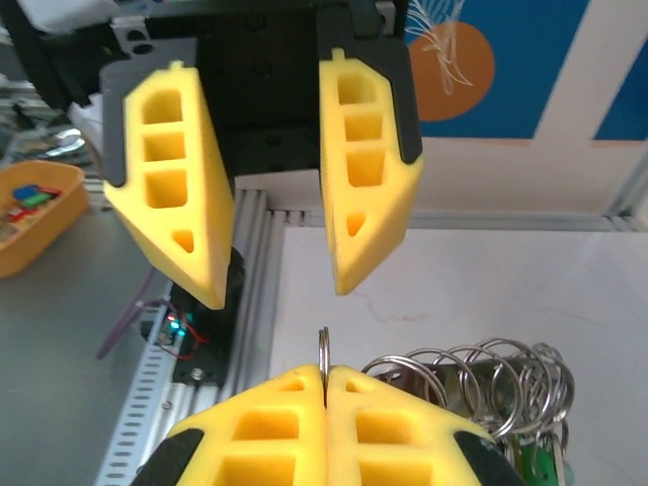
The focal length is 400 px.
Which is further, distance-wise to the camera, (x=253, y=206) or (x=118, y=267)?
(x=253, y=206)

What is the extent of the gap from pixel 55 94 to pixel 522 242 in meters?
0.710

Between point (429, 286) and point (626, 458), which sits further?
point (429, 286)

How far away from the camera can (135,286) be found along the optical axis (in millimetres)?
618

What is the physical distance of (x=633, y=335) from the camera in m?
0.567

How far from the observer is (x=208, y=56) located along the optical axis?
12.6cm

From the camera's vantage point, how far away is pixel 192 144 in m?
0.103

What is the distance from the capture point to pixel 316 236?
0.709m

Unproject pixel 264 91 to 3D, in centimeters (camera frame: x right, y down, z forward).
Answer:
(-2.0, -5.3, 13.9)

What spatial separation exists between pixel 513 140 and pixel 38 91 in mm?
708

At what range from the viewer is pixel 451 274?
25.47 inches

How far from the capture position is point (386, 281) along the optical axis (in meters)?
0.635

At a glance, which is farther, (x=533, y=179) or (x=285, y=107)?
(x=533, y=179)

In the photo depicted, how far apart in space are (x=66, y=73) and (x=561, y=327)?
0.686 meters

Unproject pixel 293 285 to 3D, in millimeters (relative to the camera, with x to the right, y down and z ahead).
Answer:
(-45, 66, 628)

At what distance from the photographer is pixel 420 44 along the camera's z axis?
599 mm

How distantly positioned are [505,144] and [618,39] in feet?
0.693
